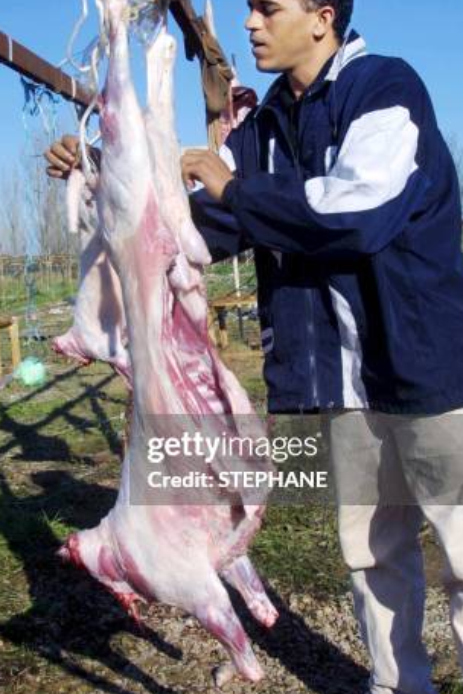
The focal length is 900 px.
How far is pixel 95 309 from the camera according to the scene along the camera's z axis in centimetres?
283

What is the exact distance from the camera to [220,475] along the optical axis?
98.9 inches

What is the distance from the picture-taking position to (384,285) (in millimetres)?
2405

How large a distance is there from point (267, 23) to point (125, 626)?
2.55 meters

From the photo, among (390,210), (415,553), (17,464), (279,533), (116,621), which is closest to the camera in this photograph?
(390,210)

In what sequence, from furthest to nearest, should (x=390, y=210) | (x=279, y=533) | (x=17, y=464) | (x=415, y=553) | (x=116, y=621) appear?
(x=17, y=464) → (x=279, y=533) → (x=116, y=621) → (x=415, y=553) → (x=390, y=210)

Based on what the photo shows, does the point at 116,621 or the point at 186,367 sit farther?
the point at 116,621

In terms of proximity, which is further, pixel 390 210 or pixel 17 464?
pixel 17 464

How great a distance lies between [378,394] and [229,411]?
1.38ft

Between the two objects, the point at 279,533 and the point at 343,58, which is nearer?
the point at 343,58

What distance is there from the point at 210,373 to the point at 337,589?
1914 millimetres

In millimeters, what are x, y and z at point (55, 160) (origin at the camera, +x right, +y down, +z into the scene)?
(-548, -581, 2761)

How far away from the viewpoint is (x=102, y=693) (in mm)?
3299

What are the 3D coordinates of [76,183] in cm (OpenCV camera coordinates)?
(-48, -50, 274)

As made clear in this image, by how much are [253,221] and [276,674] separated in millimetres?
1913

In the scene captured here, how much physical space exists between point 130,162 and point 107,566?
1189 millimetres

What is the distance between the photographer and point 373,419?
2.69 metres

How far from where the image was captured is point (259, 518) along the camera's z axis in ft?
8.29

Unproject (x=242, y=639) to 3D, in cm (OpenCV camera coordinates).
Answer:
(3, 79, 245)

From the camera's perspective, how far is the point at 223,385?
2548 millimetres

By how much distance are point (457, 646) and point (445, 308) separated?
3.06 ft

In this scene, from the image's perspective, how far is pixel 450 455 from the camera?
8.17 feet

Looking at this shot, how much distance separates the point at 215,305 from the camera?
1042 cm
